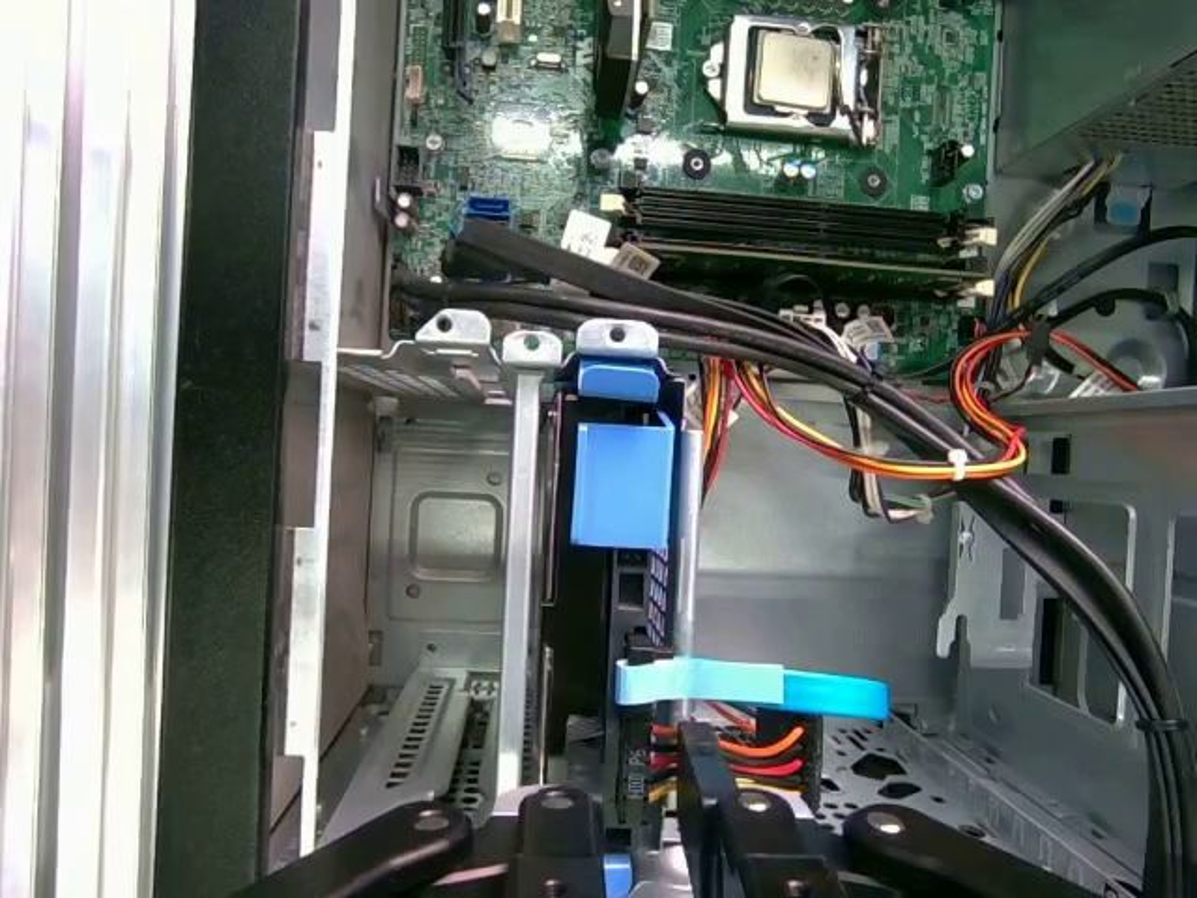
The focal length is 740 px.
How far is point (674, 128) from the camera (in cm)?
29.7
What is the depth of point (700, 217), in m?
0.290
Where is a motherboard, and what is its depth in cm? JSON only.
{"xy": [771, 141], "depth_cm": 30.1}
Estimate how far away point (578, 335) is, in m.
0.154
